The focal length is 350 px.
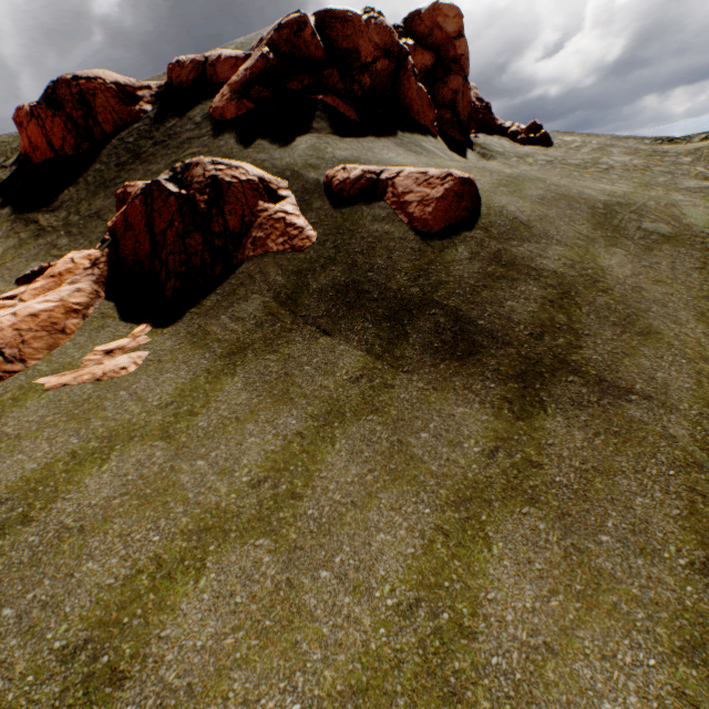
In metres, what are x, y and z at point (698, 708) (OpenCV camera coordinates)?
(3.97, 4.08, 4.09)

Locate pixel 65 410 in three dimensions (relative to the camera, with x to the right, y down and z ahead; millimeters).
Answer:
(-6334, 1228, 7781)

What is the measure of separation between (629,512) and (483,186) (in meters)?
10.8

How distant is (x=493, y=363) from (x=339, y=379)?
344 cm

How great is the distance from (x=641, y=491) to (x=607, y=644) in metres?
2.53

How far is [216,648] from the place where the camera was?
443cm

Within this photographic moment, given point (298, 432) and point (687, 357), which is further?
point (687, 357)

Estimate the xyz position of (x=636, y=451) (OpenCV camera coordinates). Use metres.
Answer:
(5.07, 1.74, 6.38)

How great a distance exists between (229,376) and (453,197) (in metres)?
8.05

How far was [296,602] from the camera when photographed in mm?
4895

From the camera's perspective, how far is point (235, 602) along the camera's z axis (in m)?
4.88

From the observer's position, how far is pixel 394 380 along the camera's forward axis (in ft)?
26.1

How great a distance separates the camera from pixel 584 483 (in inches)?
240

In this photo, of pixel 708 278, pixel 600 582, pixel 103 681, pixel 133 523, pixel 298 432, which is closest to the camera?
pixel 103 681

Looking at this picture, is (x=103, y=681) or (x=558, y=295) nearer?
(x=103, y=681)

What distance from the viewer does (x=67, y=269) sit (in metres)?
12.2

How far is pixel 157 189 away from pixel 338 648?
507 inches

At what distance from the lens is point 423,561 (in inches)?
209

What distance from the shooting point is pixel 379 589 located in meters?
5.00

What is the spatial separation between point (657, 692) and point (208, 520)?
632 cm

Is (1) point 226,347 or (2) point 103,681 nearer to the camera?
(2) point 103,681

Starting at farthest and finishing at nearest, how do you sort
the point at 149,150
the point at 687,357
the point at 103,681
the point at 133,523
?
the point at 149,150
the point at 687,357
the point at 133,523
the point at 103,681

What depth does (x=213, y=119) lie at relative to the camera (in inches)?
635
